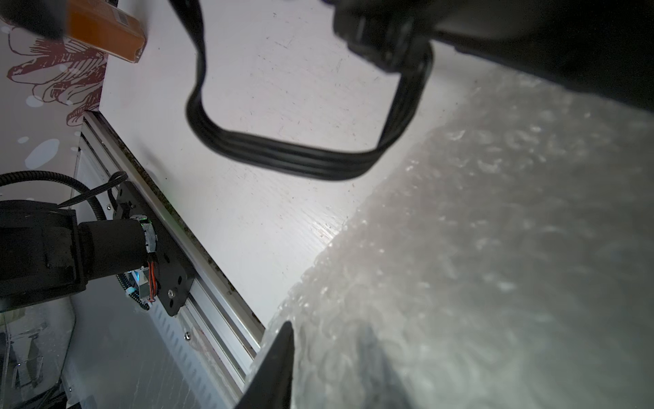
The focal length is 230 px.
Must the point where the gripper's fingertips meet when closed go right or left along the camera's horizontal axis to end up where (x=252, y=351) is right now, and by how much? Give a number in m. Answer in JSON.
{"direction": "left", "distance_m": 0.072}

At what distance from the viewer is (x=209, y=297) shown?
257 millimetres

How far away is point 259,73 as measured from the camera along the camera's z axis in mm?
209

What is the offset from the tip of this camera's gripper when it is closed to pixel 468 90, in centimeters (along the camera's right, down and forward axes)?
(8.0, -10.9, 3.3)

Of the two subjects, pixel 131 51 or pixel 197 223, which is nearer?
pixel 197 223

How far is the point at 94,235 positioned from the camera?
259mm

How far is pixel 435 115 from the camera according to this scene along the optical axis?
0.138 m

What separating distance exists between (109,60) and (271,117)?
371 mm

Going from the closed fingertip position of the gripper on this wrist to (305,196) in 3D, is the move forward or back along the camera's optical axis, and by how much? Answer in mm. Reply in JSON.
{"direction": "forward", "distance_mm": 92}

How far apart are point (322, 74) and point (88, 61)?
0.472m

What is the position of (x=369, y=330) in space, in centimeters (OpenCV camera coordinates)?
(2.0, 5.3, 10.1)

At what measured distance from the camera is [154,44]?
0.986ft

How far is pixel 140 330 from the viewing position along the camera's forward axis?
0.339 meters

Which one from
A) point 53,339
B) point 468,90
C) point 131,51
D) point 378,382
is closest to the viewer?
point 378,382

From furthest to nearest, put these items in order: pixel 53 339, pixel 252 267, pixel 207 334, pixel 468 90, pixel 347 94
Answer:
1. pixel 53 339
2. pixel 207 334
3. pixel 252 267
4. pixel 347 94
5. pixel 468 90

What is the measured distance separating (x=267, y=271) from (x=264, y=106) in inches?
5.51

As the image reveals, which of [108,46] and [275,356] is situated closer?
[275,356]

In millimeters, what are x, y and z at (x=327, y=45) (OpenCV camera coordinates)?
(2, -111, 173)

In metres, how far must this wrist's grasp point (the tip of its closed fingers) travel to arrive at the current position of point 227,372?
0.219

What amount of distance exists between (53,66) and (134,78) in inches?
7.01

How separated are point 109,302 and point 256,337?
352mm

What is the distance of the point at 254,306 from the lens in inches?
8.76

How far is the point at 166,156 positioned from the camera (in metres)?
0.292

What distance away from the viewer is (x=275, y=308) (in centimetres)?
20.9

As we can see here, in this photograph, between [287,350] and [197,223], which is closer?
[287,350]

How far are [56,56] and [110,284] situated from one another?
13.97 inches

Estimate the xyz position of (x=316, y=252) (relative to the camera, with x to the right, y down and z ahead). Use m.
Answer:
(-0.007, 0.037, 0.184)
